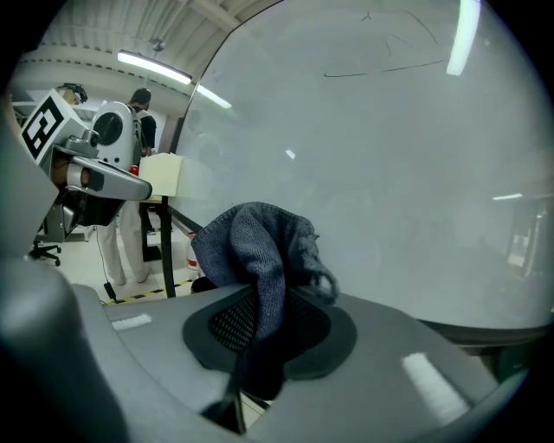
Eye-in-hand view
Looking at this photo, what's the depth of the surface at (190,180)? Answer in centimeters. roughly 25.6 cm
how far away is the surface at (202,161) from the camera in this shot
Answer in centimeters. roughly 23.1 cm
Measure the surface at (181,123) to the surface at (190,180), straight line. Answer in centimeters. roughly 26.7 cm
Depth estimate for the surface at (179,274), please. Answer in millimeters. roughly 1037 mm
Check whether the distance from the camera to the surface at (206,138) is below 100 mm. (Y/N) N
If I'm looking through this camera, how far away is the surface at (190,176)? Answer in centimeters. roughly 25.5 cm
